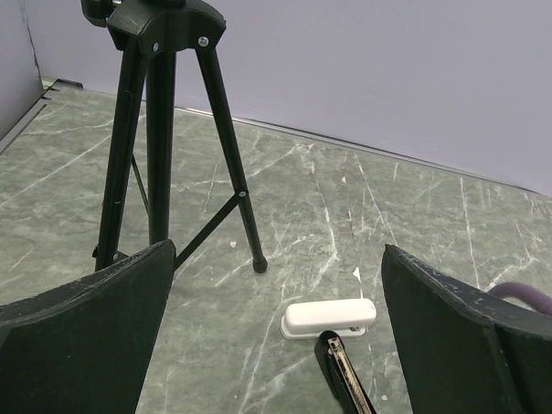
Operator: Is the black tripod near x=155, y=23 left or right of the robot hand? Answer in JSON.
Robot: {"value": "left"}
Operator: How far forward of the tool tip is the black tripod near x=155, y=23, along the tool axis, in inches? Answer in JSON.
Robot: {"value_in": 4.5}
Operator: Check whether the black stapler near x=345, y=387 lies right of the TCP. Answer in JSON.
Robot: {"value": true}
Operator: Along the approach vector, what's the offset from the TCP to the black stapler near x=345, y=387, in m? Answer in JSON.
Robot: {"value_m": 0.010}
